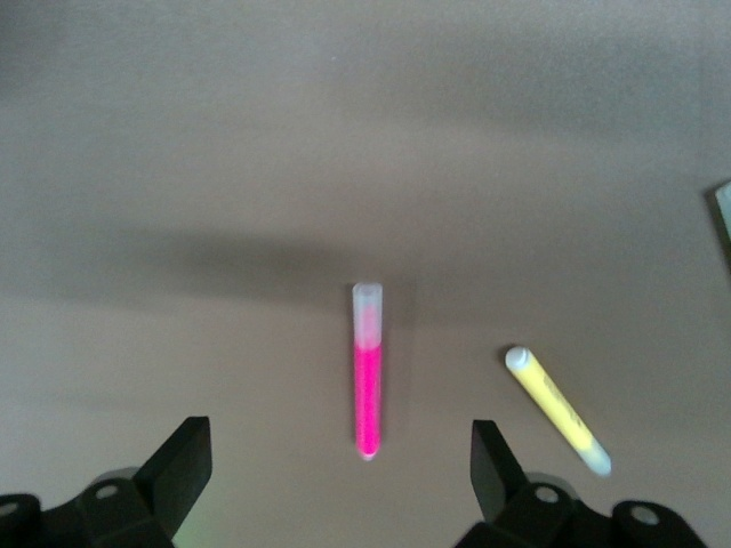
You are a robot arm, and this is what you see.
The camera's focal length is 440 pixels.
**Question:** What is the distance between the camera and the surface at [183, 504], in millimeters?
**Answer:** 130 millimeters

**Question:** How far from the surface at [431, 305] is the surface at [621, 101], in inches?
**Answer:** 5.2 inches

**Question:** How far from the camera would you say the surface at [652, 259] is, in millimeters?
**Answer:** 230 millimeters

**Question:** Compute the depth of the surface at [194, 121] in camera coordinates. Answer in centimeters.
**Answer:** 19.6 centimeters

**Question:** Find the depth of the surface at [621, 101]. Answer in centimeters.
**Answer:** 18.9 centimeters

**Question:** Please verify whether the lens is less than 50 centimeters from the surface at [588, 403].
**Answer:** Yep

